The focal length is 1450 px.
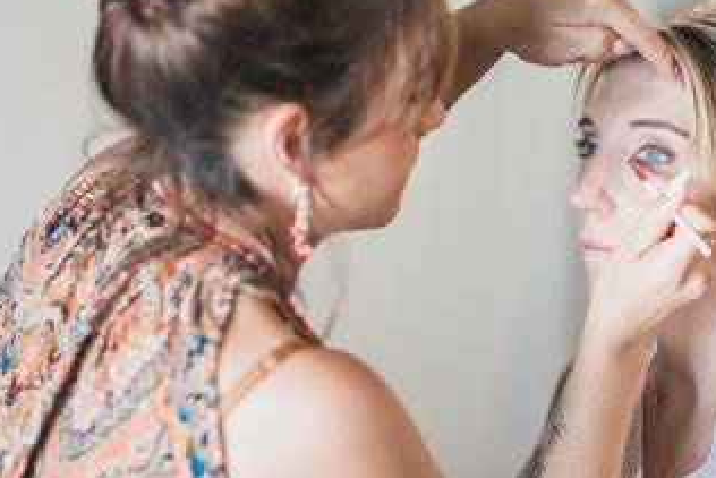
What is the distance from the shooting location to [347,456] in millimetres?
912

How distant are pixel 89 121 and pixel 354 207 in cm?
172

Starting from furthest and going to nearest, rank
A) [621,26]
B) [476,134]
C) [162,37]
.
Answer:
[476,134]
[621,26]
[162,37]

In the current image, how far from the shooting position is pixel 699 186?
1383 mm

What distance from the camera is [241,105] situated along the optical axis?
964 millimetres

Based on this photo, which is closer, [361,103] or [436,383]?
[361,103]

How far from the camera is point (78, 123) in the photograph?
263 centimetres

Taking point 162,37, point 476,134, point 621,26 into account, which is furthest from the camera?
point 476,134

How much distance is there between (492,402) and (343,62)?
219 cm

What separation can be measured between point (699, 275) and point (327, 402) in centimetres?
35

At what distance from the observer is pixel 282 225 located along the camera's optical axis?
3.36ft

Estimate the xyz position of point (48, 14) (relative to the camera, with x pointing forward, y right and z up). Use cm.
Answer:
(258, -54, 39)

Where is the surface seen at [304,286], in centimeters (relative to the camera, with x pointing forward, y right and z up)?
(287, -11, -9)

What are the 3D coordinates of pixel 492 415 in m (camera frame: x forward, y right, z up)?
(3.08, 0.29, -0.38)

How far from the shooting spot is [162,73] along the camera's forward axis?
3.19ft

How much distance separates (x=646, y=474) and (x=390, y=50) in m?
0.68

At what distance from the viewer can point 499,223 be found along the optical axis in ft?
10.0

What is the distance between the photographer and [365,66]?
97 cm

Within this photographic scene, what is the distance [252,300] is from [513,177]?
6.96ft

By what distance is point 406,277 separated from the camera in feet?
9.74

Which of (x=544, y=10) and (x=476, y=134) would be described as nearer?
(x=544, y=10)

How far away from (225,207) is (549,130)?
2.12 m

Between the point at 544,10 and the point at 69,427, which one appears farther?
the point at 544,10
